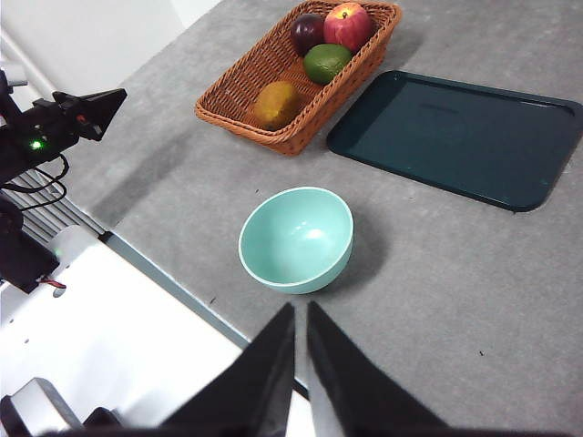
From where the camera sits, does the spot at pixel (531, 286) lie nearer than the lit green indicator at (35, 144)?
Yes.
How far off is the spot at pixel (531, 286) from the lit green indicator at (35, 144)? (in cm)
I get 54.2 centimeters.
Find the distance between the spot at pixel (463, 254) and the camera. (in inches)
The camera is 15.9 inches from the spot at pixel (463, 254).
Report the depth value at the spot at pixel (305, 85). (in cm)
63.6 centimeters.
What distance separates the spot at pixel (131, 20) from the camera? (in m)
That's 1.420 meters.
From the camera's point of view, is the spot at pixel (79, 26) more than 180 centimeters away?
No.
